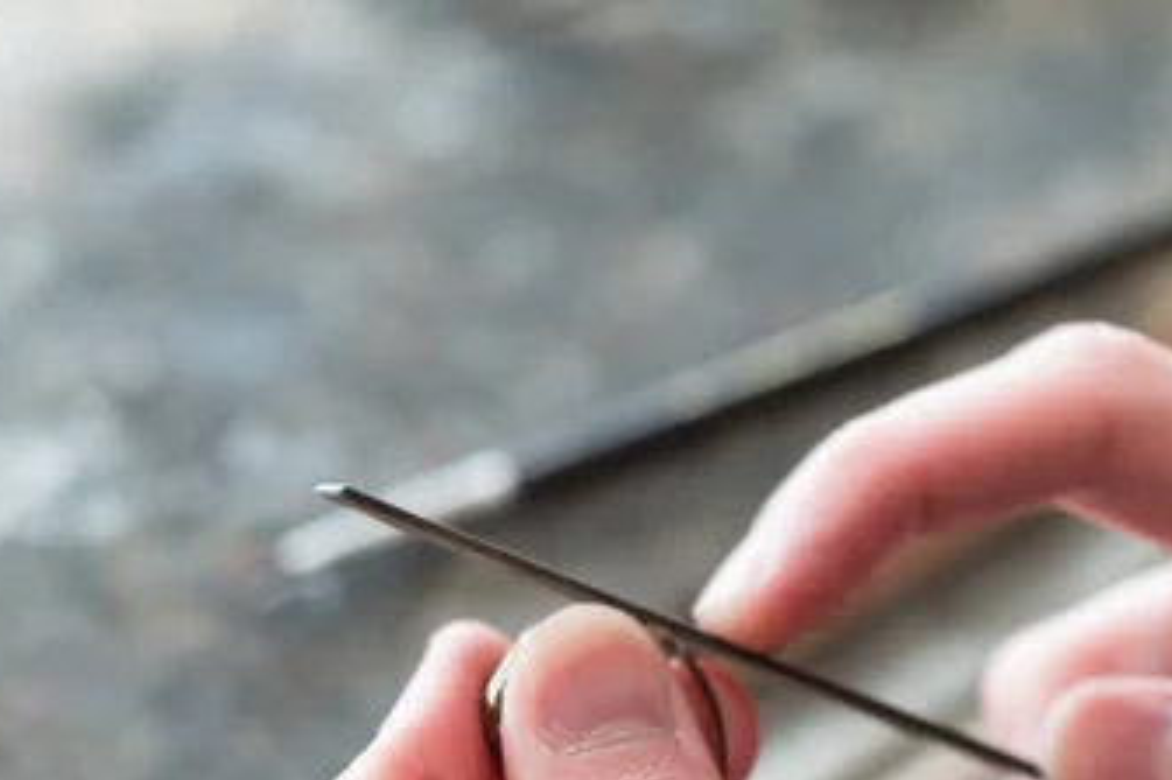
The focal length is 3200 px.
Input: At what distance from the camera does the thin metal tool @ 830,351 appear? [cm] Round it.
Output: 43 cm
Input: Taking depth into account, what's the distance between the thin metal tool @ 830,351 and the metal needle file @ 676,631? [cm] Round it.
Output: 11 cm
